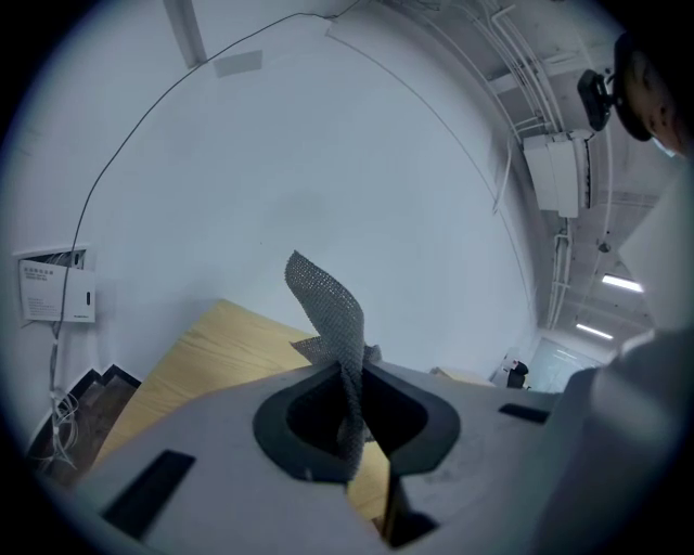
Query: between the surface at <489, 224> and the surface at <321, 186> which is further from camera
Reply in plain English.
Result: The surface at <489, 224> is further away.
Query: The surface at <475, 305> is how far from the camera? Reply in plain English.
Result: Close to 108.7cm.
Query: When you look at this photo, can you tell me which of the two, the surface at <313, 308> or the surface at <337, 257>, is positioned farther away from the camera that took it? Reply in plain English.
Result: The surface at <337, 257> is deeper.
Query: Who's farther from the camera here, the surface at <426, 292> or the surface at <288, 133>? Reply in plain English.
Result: The surface at <426, 292> sits farther back.
